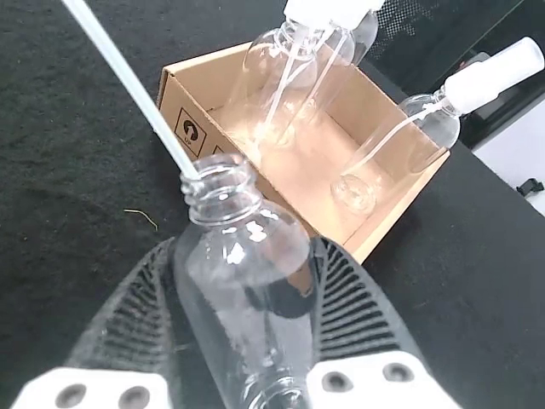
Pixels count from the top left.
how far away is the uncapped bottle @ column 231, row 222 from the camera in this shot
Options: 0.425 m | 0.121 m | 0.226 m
0.121 m
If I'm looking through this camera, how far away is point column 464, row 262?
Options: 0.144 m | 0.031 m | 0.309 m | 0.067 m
0.309 m
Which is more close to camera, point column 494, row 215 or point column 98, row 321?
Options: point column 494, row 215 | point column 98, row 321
point column 98, row 321
